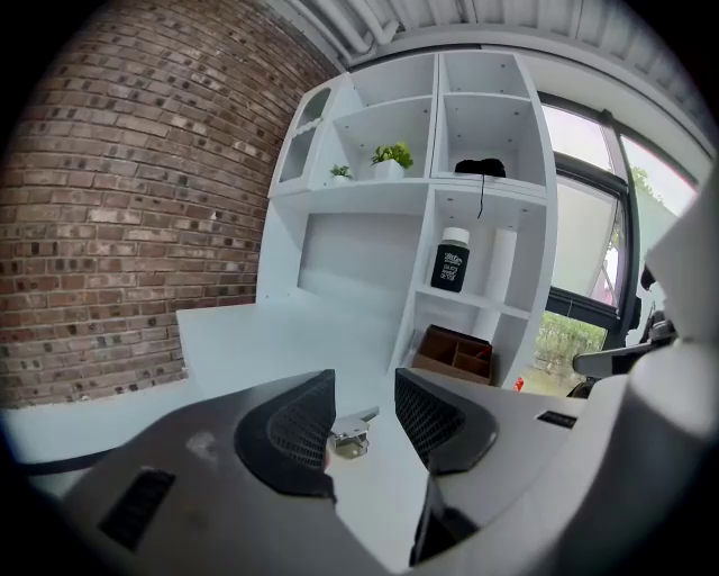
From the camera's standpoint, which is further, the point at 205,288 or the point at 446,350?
the point at 205,288

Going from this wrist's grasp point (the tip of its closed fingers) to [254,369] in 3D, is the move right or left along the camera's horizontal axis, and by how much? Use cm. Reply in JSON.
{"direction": "left", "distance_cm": 25.5}

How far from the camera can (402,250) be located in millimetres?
699

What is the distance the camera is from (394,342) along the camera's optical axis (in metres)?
0.59

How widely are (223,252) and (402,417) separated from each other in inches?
35.83

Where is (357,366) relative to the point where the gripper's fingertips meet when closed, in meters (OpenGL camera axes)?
(-0.021, -0.156, -0.317)

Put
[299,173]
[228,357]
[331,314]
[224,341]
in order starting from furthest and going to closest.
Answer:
[331,314], [299,173], [224,341], [228,357]

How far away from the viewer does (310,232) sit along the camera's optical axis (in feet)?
3.03

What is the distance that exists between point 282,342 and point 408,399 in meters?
0.48

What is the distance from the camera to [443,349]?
17.64 inches

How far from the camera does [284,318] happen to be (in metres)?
0.63

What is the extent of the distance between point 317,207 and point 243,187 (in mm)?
382

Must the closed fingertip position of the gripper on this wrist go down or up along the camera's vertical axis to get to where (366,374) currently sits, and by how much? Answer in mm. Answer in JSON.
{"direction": "down", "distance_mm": 165}

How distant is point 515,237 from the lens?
1.561ft

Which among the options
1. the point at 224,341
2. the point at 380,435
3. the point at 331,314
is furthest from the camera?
the point at 331,314

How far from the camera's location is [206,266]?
0.59 meters

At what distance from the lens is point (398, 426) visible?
0.26 metres

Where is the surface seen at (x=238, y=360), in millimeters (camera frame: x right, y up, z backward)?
(-299, -176, -338)

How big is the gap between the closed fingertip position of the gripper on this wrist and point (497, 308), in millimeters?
317

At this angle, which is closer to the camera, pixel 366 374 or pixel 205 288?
pixel 366 374

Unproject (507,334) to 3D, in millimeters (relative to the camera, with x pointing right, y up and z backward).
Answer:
(366, -120, -346)

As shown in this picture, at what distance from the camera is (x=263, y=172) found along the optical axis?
692 millimetres

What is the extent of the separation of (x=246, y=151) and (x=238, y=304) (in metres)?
0.76

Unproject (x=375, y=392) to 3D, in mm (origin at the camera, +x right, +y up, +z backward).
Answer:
(29, -233, -342)

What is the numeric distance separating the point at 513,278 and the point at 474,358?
0.25 meters

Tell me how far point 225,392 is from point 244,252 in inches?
27.98

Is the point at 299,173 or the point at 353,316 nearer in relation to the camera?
the point at 299,173
